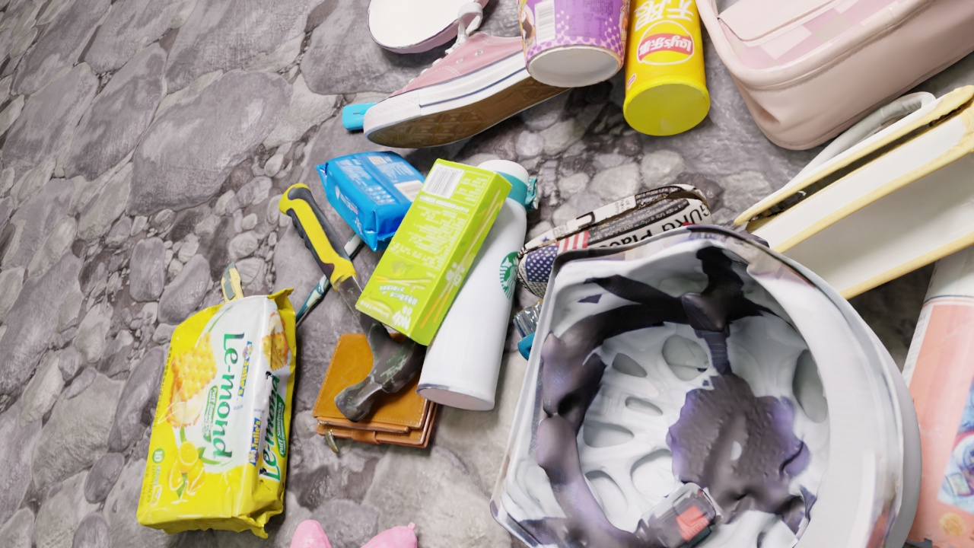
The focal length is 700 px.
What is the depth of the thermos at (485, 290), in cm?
62.2
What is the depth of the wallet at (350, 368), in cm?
64.9
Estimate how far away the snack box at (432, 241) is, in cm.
60.6
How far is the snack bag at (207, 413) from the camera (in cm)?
71.3
